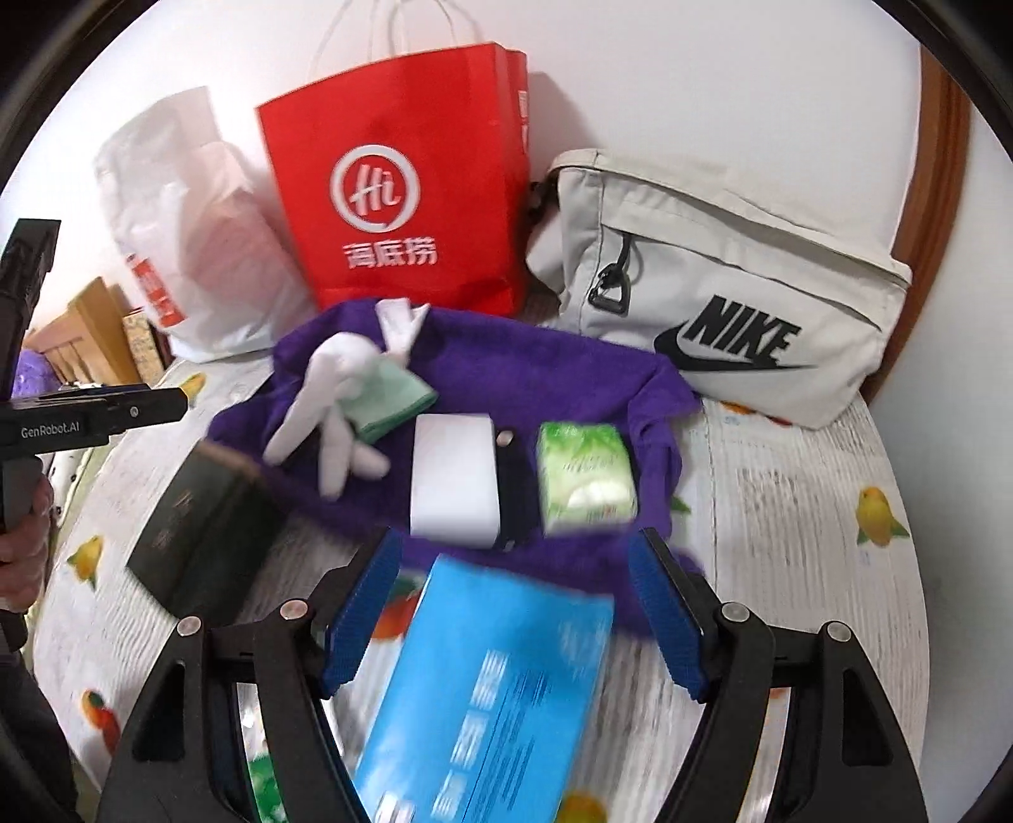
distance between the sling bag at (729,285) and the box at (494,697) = 29.2 centimeters.
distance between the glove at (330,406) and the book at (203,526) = 12.7 centimeters.
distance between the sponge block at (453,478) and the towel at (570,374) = 14.4 centimeters.
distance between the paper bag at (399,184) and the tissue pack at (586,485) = 27.7 centimeters.
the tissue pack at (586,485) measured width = 5.9 centimeters.
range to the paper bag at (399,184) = 26.7 centimeters.
